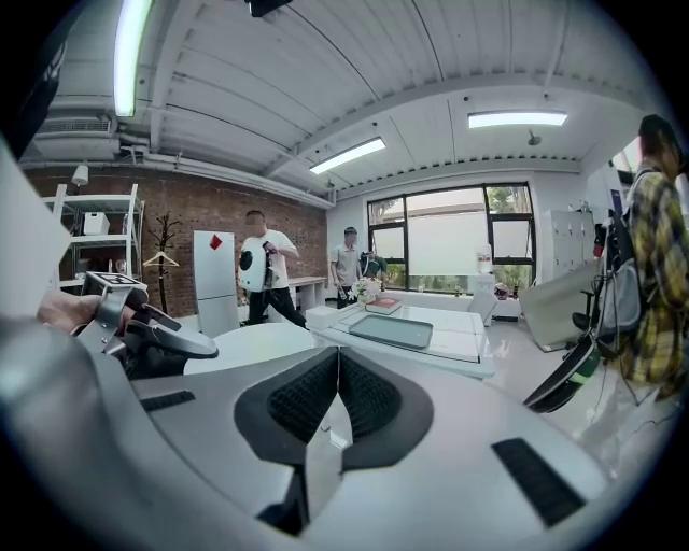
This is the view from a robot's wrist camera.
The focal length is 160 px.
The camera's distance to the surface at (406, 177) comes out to 10 feet.
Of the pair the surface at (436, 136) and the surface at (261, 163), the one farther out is the surface at (261, 163).
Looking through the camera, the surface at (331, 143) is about 7 feet away.
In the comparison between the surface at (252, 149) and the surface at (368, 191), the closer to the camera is the surface at (252, 149).
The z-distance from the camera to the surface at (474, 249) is 9 feet.
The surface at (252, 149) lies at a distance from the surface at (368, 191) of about 8 feet.
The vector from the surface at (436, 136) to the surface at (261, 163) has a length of 10 feet.
